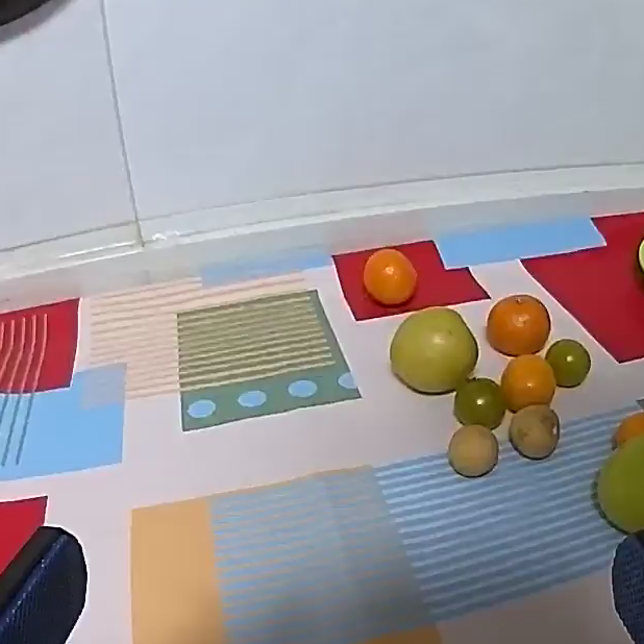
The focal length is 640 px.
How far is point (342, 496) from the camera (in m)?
0.315
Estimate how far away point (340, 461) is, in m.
0.338
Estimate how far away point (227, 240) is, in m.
0.493
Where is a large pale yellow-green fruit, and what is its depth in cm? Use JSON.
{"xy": [435, 350], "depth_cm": 35.9}
